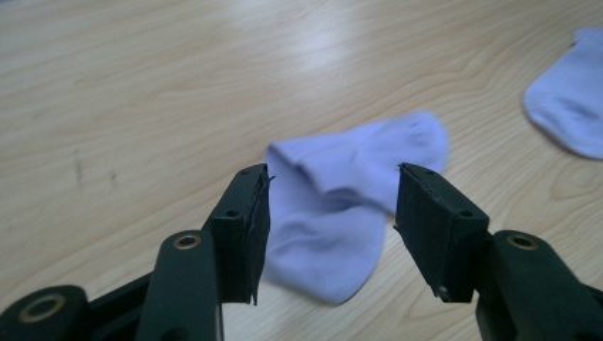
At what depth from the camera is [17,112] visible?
244 mm

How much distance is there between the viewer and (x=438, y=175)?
0.091 metres

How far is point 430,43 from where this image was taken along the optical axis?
287 millimetres

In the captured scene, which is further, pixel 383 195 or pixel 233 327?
pixel 383 195

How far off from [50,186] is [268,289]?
0.541 ft

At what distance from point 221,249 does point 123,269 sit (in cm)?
13.8

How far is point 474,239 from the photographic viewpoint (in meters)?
0.070

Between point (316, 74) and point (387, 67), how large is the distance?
0.063m

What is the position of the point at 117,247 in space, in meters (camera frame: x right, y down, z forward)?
(-0.110, 0.046, 0.183)

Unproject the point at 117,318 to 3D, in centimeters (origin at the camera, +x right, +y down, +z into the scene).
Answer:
(-3.7, 3.0, 6.2)

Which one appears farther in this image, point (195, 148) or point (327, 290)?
point (195, 148)

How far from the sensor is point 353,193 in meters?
0.181

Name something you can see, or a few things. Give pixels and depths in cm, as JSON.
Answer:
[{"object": "sock", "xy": [370, 152], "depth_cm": 20.9}]

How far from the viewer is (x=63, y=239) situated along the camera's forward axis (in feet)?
0.610

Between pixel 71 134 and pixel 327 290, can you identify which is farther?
pixel 71 134

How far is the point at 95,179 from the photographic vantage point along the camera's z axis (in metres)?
0.209

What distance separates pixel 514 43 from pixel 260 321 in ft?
1.053

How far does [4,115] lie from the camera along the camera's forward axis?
0.797 feet
